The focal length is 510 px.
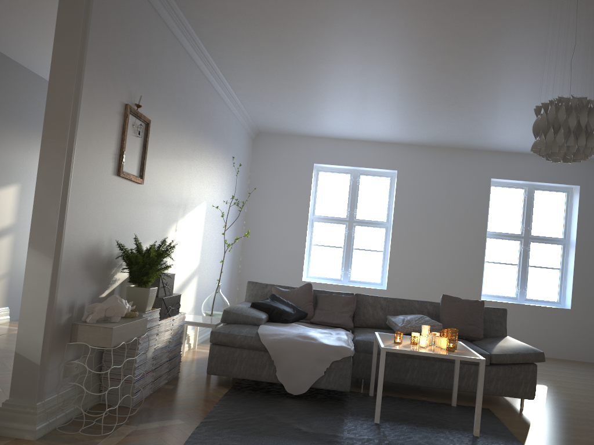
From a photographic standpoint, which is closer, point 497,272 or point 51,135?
point 51,135

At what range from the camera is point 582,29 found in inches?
139

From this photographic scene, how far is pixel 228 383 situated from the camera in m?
4.03

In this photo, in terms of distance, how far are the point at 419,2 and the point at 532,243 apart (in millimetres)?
5068

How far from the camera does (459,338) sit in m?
4.86

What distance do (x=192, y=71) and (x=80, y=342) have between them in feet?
8.94

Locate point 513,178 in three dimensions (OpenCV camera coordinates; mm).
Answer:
(3034, -729, 7222)

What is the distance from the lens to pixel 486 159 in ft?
23.9

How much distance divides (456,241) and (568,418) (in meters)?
3.49

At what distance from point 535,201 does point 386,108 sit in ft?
10.1

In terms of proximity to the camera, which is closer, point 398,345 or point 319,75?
point 398,345

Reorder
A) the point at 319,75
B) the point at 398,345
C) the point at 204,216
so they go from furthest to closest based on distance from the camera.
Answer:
the point at 204,216 > the point at 319,75 > the point at 398,345

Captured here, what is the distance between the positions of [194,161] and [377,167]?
3.33 meters

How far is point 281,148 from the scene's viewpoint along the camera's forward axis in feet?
24.7

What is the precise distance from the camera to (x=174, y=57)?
410 centimetres

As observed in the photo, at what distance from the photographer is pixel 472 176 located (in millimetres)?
7273

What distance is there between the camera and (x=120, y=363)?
324cm

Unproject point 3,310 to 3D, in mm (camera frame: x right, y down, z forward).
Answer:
(-3180, 863, 5567)

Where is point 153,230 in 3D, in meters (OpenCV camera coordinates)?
(-1.12, 0.00, 4.00)

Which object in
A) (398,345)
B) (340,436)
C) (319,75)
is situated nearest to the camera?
(340,436)

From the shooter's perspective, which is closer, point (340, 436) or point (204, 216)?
point (340, 436)

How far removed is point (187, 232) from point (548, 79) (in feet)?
11.5

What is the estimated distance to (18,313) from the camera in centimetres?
587
